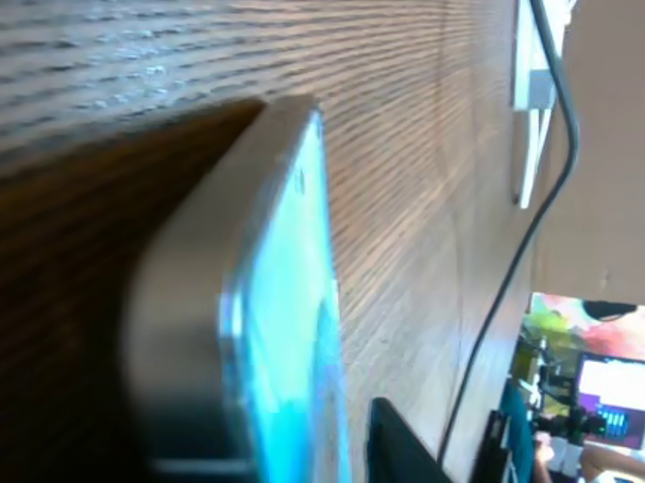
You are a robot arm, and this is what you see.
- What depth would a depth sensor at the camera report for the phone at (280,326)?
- approximately 2.1in
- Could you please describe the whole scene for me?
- A phone-like device with a metallic-looking edge and a glowing blue screen is seen very close up on a brown wood-grain surface. A black cable and a white object run along the right, and a bright monitor and some colourful clutter appear in the background. The view is tilted and the nearest parts are blurry.
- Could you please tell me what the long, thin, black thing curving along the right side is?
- It looks like a black cable.
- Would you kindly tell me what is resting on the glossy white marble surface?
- The surface is actually brown with a wood grain, and a phone-like device with a bright screen is resting on it.
